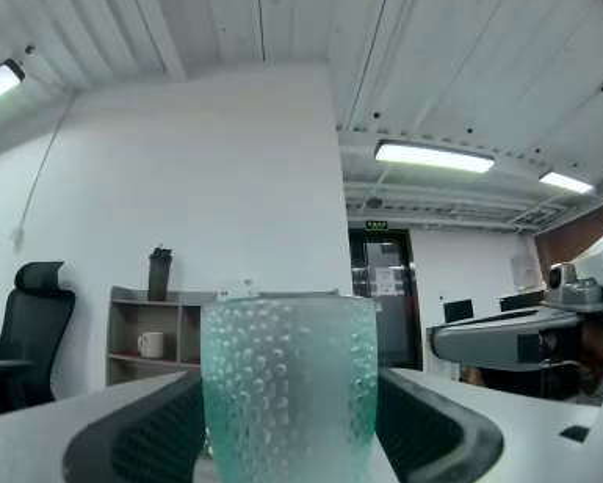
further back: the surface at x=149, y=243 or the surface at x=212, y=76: The surface at x=212, y=76.
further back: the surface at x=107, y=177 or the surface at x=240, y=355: The surface at x=107, y=177.
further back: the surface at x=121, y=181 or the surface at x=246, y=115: The surface at x=246, y=115.
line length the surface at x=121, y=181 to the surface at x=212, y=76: 35.5 inches.
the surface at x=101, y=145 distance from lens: 43.8 inches.
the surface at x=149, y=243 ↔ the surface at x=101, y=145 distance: 32.0 inches.
